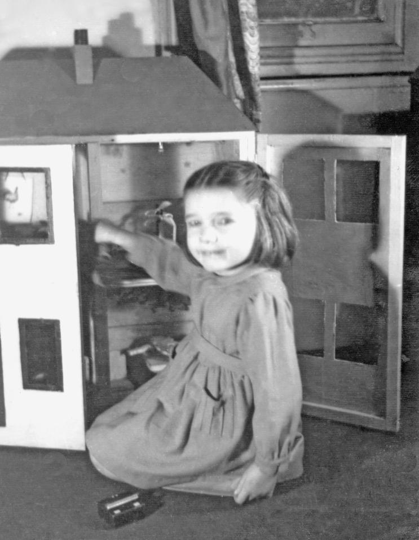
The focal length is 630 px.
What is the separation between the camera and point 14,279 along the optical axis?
1477 mm

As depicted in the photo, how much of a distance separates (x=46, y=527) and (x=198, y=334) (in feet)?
1.61

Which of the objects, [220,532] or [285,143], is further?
[285,143]

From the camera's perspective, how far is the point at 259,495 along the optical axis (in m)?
1.32

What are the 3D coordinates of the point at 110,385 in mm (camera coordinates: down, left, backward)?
(329, 283, -1789)

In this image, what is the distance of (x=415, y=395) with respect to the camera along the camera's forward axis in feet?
5.99

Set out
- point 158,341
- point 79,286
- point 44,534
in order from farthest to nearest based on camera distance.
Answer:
point 158,341 → point 79,286 → point 44,534

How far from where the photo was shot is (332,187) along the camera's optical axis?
5.35 feet

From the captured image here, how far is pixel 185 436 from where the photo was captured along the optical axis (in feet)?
4.41

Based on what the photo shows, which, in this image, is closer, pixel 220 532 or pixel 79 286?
pixel 220 532

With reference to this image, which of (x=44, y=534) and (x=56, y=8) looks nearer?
(x=44, y=534)

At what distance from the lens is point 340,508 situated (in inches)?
51.9

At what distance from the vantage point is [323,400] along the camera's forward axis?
1774mm

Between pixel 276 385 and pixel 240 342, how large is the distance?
11cm

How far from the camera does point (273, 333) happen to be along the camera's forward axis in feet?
4.12

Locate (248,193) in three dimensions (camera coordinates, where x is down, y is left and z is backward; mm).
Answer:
(-152, -78, -1243)

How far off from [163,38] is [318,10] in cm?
44

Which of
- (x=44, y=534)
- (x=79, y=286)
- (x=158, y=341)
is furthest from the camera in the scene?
(x=158, y=341)

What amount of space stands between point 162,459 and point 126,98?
870mm

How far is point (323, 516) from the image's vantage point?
4.21 ft

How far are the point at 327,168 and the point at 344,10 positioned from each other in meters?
0.47

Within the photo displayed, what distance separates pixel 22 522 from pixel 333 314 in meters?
0.92

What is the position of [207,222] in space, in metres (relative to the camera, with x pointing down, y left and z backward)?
(-0.09, 0.00, -1.24)
